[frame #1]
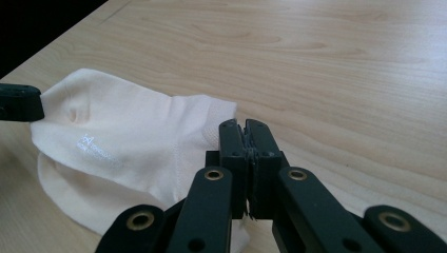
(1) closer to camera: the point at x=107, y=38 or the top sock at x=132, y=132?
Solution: Should be the top sock at x=132, y=132.
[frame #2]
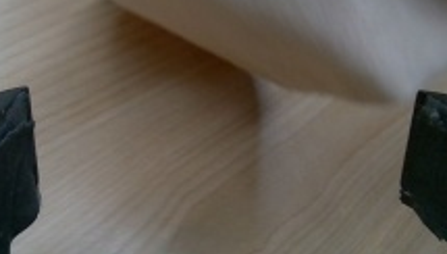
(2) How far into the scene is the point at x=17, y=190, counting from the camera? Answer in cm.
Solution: Maybe 8.4 cm.
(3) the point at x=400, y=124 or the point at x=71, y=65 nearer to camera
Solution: The closer one is the point at x=71, y=65.
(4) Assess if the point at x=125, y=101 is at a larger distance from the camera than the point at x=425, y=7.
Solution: Yes
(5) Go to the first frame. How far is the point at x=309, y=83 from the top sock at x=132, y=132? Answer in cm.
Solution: It comes to 16.1 cm.
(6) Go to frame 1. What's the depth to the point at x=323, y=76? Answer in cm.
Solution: About 21.5 cm.
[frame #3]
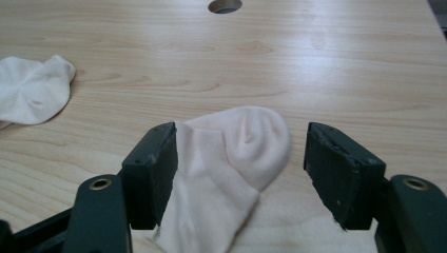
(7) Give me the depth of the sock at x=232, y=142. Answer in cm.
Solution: Maybe 18.7 cm.
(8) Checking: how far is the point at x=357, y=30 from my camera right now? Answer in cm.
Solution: Somewhere near 25.9 cm.
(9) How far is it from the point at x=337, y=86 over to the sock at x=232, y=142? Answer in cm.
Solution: I'd say 11.3 cm.
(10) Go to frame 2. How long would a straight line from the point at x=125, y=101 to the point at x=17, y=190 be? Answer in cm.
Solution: Just about 7.7 cm.
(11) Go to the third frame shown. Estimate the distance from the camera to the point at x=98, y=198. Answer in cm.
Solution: 6.0 cm or so.
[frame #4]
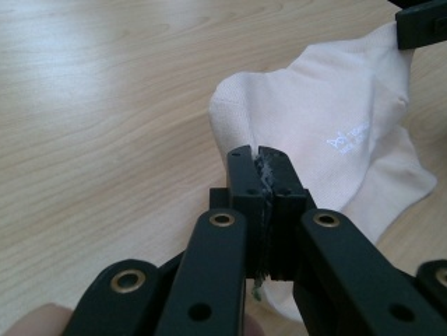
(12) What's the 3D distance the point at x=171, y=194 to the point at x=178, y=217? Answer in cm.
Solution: Approximately 1.6 cm.
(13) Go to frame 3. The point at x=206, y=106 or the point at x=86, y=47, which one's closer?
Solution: The point at x=206, y=106 is closer.
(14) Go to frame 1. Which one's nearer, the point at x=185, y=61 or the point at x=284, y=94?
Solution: Pretty sure it's the point at x=284, y=94.
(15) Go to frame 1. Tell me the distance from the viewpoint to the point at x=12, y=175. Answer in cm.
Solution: The depth is 24.5 cm.
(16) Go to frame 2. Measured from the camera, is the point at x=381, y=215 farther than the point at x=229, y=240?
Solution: Yes
